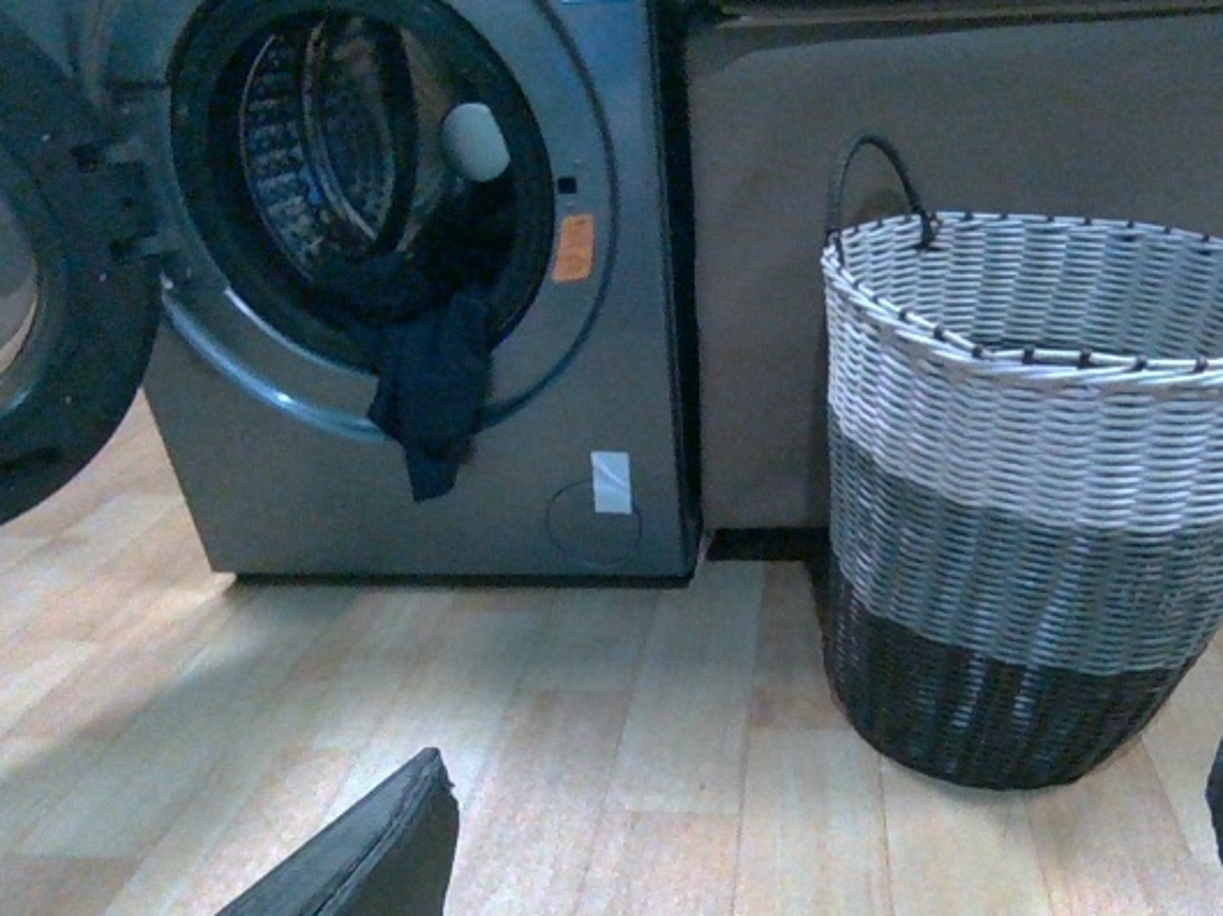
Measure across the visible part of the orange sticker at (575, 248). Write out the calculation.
Physical size ≈ 6.2 cm
Edge pixels: (570, 280), (581, 216)
Apparent size = sqrt((581 - 570)^2 + (280 - 216)^2) = 65 px
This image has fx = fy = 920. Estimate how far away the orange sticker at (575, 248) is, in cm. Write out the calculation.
Depth = focal length * physical size / apparent size = 920 * 6.2 / 65 = 87.8 cm
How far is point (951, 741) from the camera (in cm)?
81.2
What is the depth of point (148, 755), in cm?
89.4
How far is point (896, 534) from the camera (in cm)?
74.3
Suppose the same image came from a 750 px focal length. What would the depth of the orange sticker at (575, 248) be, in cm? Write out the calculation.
Depth = focal length * physical size / apparent size = 750 * 6.2 / 65 = 71.5 cm
